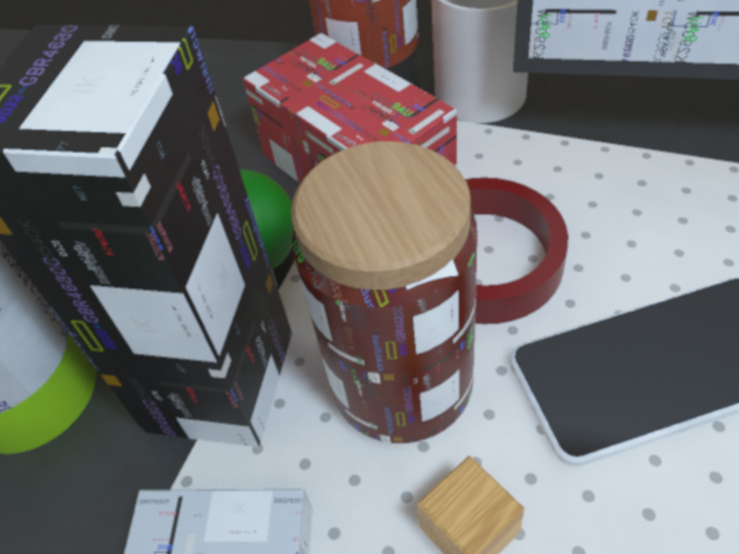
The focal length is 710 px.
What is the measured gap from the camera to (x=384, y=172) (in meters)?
0.285

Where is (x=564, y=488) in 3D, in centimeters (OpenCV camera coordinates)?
(9.4, 10.2, 34.5)

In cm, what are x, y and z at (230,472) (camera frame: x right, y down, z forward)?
(-7.1, 10.0, 36.6)

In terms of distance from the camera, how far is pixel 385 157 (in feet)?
0.953

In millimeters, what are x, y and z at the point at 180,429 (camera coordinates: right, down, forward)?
(-99, 79, 372)

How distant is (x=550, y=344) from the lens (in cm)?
38.5

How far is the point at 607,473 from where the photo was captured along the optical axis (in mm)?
347

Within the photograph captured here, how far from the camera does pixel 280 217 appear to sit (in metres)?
0.408

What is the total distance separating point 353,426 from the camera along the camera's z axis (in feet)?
1.207

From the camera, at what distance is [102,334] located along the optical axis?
12.00 inches

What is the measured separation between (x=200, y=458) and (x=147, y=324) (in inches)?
4.37

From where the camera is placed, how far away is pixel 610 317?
15.42 inches

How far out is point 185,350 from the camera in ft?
0.994
